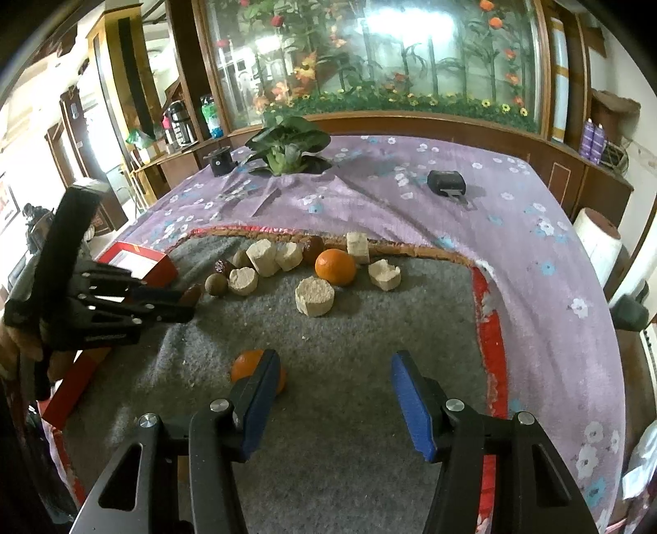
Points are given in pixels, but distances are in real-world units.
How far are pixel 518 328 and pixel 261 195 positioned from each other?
39.5cm

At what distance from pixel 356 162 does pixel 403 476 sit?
0.472 meters

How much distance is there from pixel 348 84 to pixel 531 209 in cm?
120.2

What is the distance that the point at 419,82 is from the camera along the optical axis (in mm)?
854

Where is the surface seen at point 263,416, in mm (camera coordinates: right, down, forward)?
(-25, 46, 83)

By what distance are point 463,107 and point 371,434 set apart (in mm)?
1354

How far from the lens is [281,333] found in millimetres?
192

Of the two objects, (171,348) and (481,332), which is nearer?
(481,332)

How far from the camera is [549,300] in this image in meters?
0.172

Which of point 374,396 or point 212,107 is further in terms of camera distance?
point 212,107

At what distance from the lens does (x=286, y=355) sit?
179 mm

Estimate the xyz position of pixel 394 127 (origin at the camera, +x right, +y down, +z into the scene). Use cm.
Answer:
(30.2, -78.5, 99.9)

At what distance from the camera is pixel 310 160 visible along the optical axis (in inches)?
16.56

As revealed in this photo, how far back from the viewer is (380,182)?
1.178 feet

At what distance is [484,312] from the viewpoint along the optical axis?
0.168 meters

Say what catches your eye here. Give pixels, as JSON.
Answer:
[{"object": "orange", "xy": [251, 368]}]

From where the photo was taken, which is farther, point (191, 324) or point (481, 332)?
point (191, 324)

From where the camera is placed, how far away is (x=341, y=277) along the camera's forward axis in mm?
201
